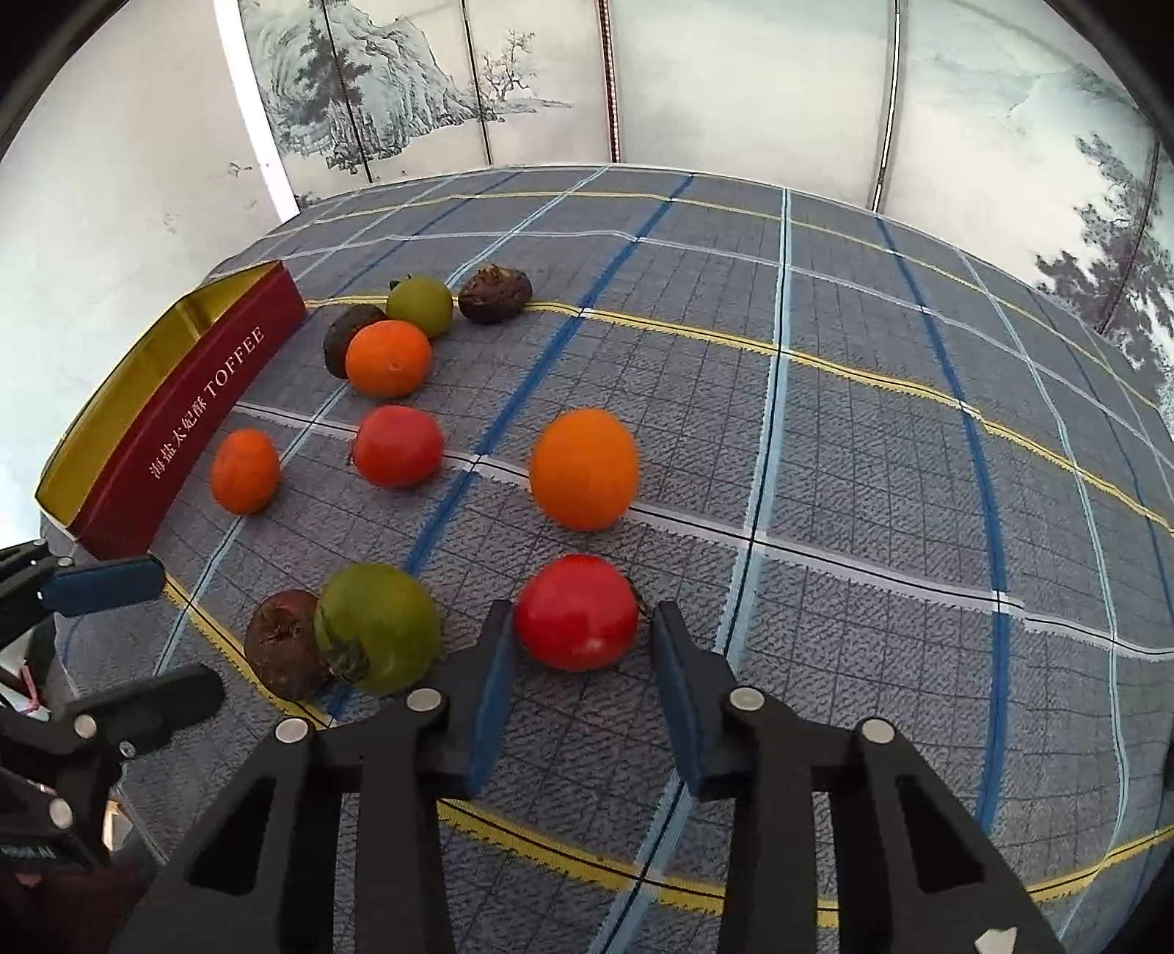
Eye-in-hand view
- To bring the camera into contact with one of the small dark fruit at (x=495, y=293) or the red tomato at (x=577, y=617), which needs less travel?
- the red tomato
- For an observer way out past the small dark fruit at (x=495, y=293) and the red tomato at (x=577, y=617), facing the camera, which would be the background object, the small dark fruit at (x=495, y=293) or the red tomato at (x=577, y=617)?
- the red tomato
